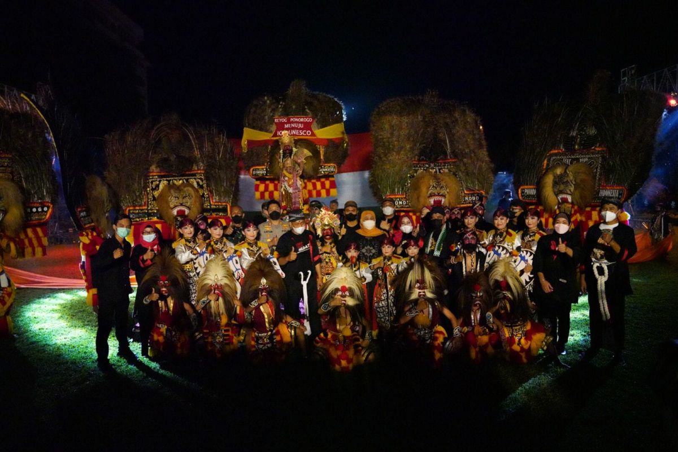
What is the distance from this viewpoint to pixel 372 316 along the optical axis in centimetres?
539

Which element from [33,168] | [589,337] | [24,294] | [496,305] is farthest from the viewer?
[24,294]

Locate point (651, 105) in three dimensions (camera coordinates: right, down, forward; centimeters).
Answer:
(602, -231, 765)

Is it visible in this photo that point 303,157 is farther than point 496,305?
Yes

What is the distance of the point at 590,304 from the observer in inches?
186

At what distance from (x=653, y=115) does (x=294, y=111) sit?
7418 millimetres

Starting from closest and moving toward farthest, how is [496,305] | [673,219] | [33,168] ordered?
[496,305] → [33,168] → [673,219]

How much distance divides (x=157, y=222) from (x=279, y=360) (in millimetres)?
5416

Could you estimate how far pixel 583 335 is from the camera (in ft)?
18.2

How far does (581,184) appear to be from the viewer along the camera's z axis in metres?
7.80

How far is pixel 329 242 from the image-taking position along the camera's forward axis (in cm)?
546

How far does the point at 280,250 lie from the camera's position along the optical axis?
5164 millimetres

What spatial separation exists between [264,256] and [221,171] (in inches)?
167

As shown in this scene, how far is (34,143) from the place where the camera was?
7.54 m

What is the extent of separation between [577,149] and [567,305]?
4.85 m

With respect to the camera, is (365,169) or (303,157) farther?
(365,169)

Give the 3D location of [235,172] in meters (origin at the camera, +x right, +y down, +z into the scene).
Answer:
(-2.29, -1.19, 8.81)

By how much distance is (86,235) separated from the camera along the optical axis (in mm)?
6098

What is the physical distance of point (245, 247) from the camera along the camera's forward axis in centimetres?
509

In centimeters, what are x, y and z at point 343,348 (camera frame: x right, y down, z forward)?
(5, 136, 441)

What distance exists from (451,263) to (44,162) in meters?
7.75

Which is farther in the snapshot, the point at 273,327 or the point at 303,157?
the point at 303,157

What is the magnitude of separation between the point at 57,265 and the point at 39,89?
5.42m
